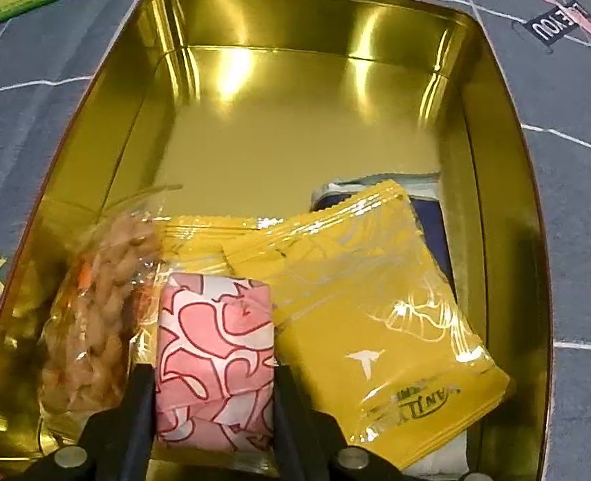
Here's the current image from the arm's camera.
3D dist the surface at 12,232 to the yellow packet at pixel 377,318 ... 0.17 meters.
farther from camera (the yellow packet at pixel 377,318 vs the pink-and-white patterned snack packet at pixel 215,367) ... The yellow packet.
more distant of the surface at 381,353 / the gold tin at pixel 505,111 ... The gold tin at pixel 505,111.
